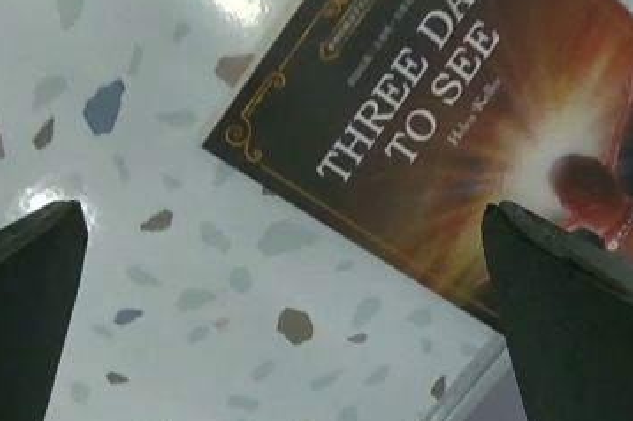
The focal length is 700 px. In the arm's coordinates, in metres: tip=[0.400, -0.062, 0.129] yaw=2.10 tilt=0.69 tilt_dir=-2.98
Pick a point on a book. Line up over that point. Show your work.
Book: pixel (487, 71)
Spot straight below the gripper: (190, 107)
Error right in the picture ~ 0.119 m
Error up in the picture ~ 0.009 m
Picture right, in the arm's axes = (cos(yaw), sin(yaw)) = (cos(2.10), sin(2.10)) = (-0.505, 0.863)
Picture up, in the arm's axes = (-sin(yaw), cos(yaw)) = (-0.863, -0.505)
Move = error right * picture right + error up * picture up = 0.119 * (-0.505, 0.863) + 0.009 * (-0.863, -0.505) = (-0.068, 0.098) m
Goal = tip + move = (0.400, -0.062) + (-0.068, 0.098) = (0.332, 0.036) m
Distance to move = sqrt((-0.068)**2 + 0.098**2) = 0.119 m
Lined up before the move (within 0.02 m)? 0.119 >= 0.02, so no
